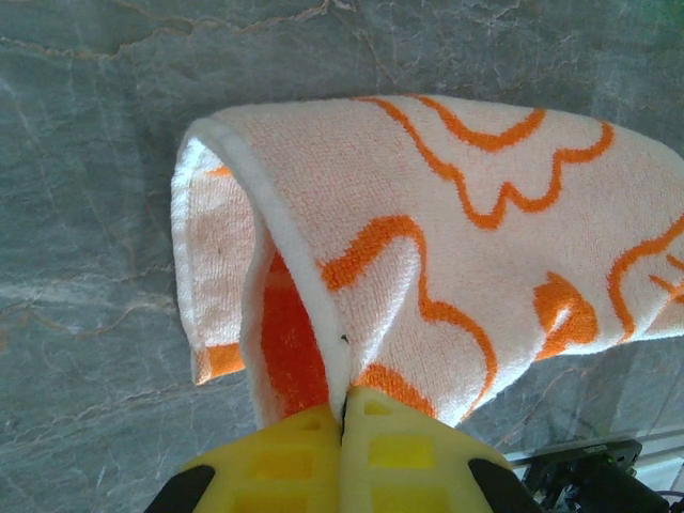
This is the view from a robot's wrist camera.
The table at 97,128 — depth?
(A) 13.9 cm
(B) 9.5 cm
(C) 20.3 cm
(D) 29.7 cm
(A) 13.9 cm
how far the towel at 449,204 from the table at 97,128
(A) 12.2 cm
(B) 6.6 cm
(A) 12.2 cm
From where this photo was taken, how far away is the towel at 449,204?
(A) 67.7 cm
(B) 14.9 cm
(C) 31.7 cm
(D) 7.0 cm
(B) 14.9 cm
Tell me the distance from the viewpoint to the spot at 290,481.
(A) 3.3 cm
(B) 6.0 cm
(B) 6.0 cm
Checking: how far is the spot at 479,231 from the spot at 498,137?
(A) 4.4 cm
(B) 6.2 cm
(C) 3.1 cm
(A) 4.4 cm
Guess how far the spot at 469,233 is from the lens.
(A) 7.1 cm
(B) 1.5 cm
(C) 15.4 cm
(D) 3.3 cm
(C) 15.4 cm
What depth does the camera see the spot at 82,125 at?
(A) 8.6 cm
(B) 13.6 cm
(B) 13.6 cm
